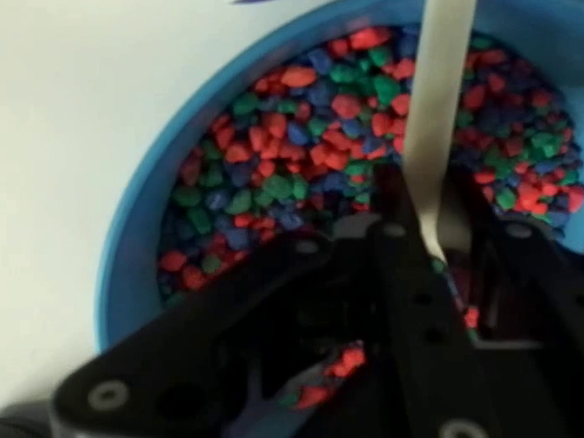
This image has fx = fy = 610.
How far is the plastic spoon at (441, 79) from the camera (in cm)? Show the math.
Physical span ~ 1.2 cm
Opposite edges: (414, 76), (461, 82)
Span in pixels = sqrt((461 - 414)**2 + (82 - 76)**2) = 47 px
Depth = focal length * physical span / span in pixels = 610 * 1.2 / 47 = 15.6 cm
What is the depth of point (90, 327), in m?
0.224
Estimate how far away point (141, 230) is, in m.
0.152
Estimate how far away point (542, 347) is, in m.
0.096
